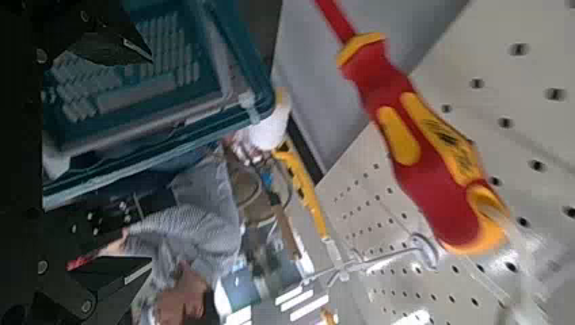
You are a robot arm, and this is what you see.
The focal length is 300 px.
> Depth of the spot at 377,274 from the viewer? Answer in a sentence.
From the viewpoint of this photo, the spot at 377,274 is 0.403 m away.
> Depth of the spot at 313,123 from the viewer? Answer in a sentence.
From the viewpoint of this photo, the spot at 313,123 is 0.500 m away.
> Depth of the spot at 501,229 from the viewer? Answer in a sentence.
From the viewpoint of this photo, the spot at 501,229 is 0.099 m away.
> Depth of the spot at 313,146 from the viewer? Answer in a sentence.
From the viewpoint of this photo, the spot at 313,146 is 0.532 m away.
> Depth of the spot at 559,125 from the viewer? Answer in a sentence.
From the viewpoint of this photo, the spot at 559,125 is 0.147 m away.
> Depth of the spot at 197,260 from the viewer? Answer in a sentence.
From the viewpoint of this photo, the spot at 197,260 is 1.114 m away.
